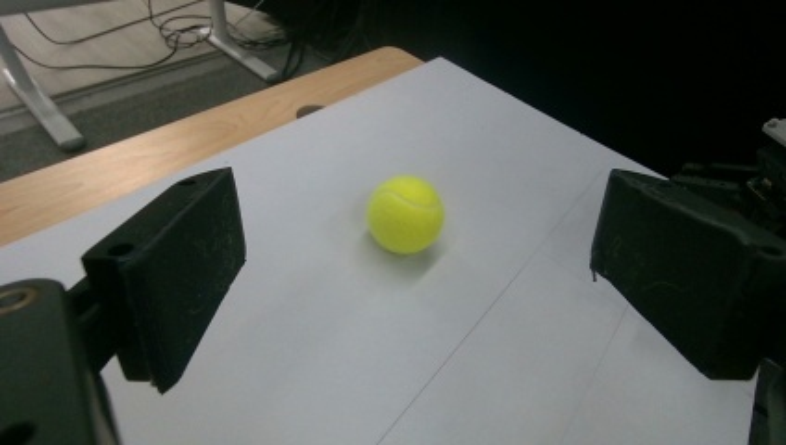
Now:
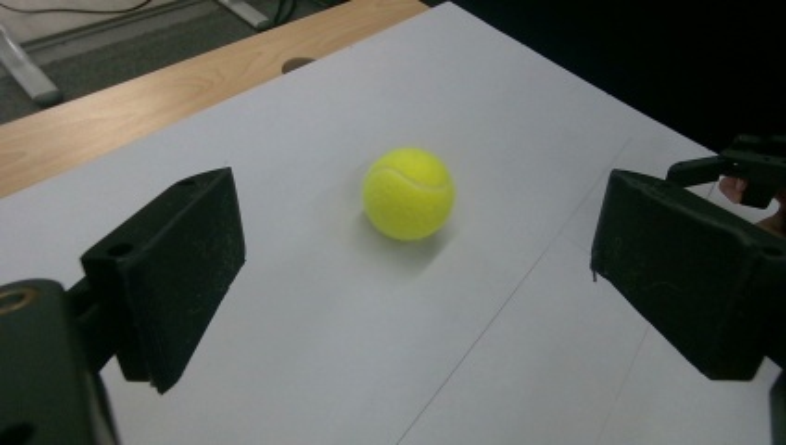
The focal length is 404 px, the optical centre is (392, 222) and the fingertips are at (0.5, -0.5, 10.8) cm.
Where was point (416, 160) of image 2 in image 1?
[411, 185]
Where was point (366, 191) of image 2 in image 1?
[369, 212]
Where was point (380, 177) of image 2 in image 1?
[381, 199]
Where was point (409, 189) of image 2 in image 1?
[406, 208]
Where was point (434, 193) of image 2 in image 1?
[427, 212]
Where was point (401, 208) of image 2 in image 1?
[399, 224]
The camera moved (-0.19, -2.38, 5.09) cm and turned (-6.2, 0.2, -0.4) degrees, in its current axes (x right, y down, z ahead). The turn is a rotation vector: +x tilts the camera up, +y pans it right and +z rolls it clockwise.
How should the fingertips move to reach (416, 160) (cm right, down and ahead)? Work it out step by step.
Same point in image 1: (411, 185)
Lens distortion: small
Without the rotation = (411, 185) rotated by (6.2, -0.2, 0.4) degrees = (410, 140)
Disparity in y = 140 − 160 = -20 px
Pixels from centre = 140 − 222 = -82 px
Depth = (focal length × move down − pixels from centre × move ahead) ÷ disparity = (404 × (-2.38) − (-82) × 5.09) ÷ (-20) = (-961.52 − (-417.38)) ÷ (-20) = -544.14 ÷ (-20) = 27.2 cm
Right of the camera = (x − centre x) × depth ÷ focal length = (416 − 392) × 27.2 ÷ 404 = 1.6 cm
Down from the camera = (y − centre y) × depth ÷ focal length = (160 − 222) × 27.2 ÷ 404 = -4.2 cm
Offset = (right, down, depth) − fingertips = (1.6, -4.2, 27.2) − (0.5, -0.5, 10.8) = (1.1, -3.7, 16.4) cm
Between the fingers? no
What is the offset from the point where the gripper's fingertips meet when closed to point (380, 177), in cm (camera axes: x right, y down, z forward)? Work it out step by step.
Same point in image 1: (381, 199)
Lens distortion: small
Without the rotation = (381, 199) rotated by (6.2, -0.2, 0.4) degrees = (380, 155)
Disparity in y = 155 − 177 = -22 px
Pixels from centre = 155 − 222 = -67 px
Depth = (focal length × move down − pixels from centre × move ahead) ÷ disparity = (404 × (-2.38) − (-67) × 5.09) ÷ (-22) = (-961.52 − (-341.03)) ÷ (-22) = -620.49 ÷ (-22) = 28.2 cm
Right of the camera = (x − centre x) × depth ÷ focal length = (380 − 392) × 28.2 ÷ 404 = -0.8 cm
Down from the camera = (y − centre y) × depth ÷ focal length = (177 − 222) × 28.2 ÷ 404 = -3.1 cm
Offset = (right, down, depth) − fingertips = (-0.8, -3.1, 28.2) − (0.5, -0.5, 10.8) = (-1.3, -2.6, 17.4) cm
Between the fingers? no
